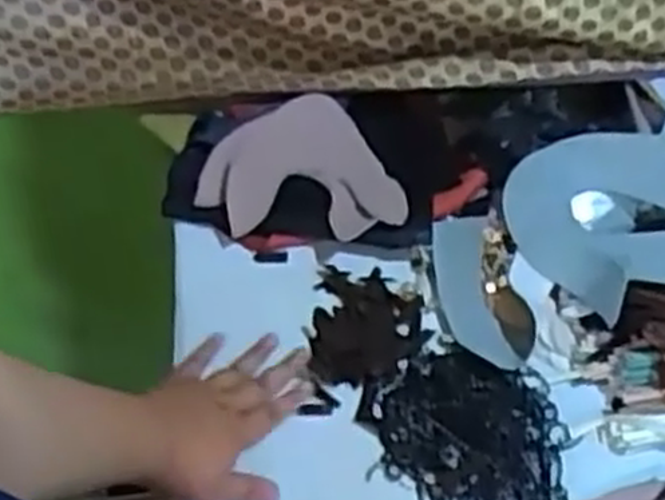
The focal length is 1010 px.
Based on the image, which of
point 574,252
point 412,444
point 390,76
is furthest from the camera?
point 390,76

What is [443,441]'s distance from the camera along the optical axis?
807mm

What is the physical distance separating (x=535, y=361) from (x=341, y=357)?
0.18 m

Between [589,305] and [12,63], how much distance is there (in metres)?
0.63

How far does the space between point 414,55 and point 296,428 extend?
18.05 inches

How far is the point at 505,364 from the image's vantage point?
34.03 inches

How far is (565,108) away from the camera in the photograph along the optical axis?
98.3cm

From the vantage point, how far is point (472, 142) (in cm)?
103.3

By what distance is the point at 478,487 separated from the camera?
79.1 centimetres

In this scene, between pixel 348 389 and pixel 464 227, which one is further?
pixel 464 227

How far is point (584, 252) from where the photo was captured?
912mm

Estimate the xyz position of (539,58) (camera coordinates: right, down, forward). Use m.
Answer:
(0.213, -0.197, 1.047)

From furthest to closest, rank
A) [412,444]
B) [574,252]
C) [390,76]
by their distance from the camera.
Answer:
[390,76] → [574,252] → [412,444]

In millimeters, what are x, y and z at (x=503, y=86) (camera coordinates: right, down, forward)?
(171, -163, 1016)

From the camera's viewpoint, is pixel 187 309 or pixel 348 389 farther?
pixel 187 309

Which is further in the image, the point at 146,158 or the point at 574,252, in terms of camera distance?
the point at 146,158

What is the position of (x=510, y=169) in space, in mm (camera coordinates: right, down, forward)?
(166, -75, 946)

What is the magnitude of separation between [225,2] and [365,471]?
48.7 centimetres

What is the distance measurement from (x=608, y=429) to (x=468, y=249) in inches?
8.33

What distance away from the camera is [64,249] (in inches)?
46.89

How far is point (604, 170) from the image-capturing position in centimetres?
94.3

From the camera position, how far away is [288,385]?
81.6 cm

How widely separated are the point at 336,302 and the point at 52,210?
41.5cm
